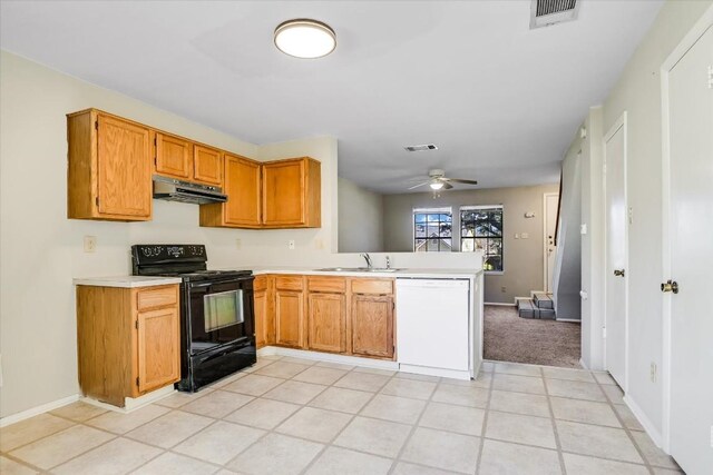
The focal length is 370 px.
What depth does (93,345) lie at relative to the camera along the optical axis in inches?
109

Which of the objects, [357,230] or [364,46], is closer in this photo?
[364,46]

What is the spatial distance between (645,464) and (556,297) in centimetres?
449

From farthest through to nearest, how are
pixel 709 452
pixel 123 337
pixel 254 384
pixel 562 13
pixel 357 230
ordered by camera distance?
pixel 357 230
pixel 254 384
pixel 123 337
pixel 562 13
pixel 709 452

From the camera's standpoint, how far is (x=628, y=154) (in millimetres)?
2602

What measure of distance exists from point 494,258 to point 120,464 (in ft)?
24.9

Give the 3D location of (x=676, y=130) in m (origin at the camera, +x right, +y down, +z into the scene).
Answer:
(1.61, -0.54, 1.88)

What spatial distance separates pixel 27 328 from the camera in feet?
8.29

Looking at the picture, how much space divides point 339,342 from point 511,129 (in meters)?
2.97

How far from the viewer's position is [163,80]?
287cm

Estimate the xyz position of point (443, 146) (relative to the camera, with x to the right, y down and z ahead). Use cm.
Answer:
(114, -119, 486)

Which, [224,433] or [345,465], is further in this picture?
[224,433]

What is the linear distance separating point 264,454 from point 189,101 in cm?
286

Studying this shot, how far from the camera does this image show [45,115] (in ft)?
8.66

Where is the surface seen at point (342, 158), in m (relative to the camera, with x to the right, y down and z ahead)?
(-0.21, -1.17, 5.50)

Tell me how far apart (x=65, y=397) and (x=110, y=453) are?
995mm

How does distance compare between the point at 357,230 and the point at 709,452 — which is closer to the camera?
the point at 709,452

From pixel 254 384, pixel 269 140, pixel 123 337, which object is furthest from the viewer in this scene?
pixel 269 140

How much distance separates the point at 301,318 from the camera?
3.83 metres

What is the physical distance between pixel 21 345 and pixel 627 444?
151 inches

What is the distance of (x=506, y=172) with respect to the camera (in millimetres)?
6535

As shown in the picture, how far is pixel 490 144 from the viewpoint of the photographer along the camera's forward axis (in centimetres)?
478

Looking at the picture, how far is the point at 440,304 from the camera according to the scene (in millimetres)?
3240
